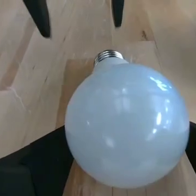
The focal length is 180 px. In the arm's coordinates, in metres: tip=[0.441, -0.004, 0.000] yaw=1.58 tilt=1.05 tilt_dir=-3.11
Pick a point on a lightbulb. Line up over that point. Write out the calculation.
Lightbulb: at (126, 122)
Spot straight below the gripper: (130, 128)
Error right in the image ≈ -0.004 m
Error up in the image ≈ -0.019 m (as if seen from straight overhead; perspective puts the point's pixel above the landing spot)
Image right, in the arm's axes = (cos(yaw), sin(yaw)) = (cos(1.58), sin(1.58)) = (-0.009, 1.000)
Image up, in the arm's axes = (-sin(yaw), cos(yaw)) = (-1.000, -0.009)
Move = error right * image right + error up * image up = -0.004 * (-0.009, 1.000) + (-0.019) * (-1.000, -0.009) = (0.019, -0.004) m
New position = tip + move = (0.441, -0.004) + (0.019, -0.004) = (0.460, -0.008) m
Length of the move = sqrt(0.019^2 + (-0.004)^2) = 0.019 m
Lined up before the move (within 0.02 m)? 0.019 < 0.02, so yes
